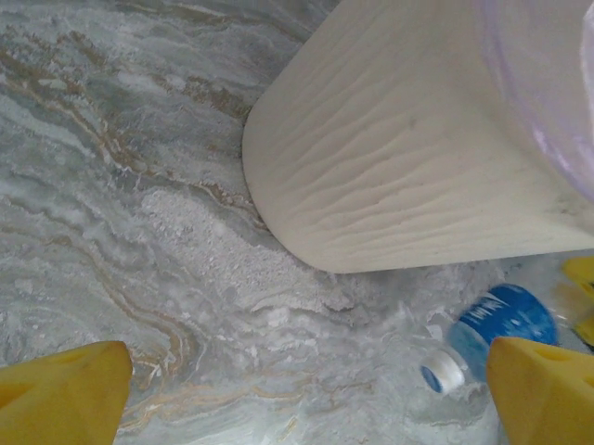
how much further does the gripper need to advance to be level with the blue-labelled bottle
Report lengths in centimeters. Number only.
17
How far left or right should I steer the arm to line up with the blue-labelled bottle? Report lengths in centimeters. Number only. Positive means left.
-17
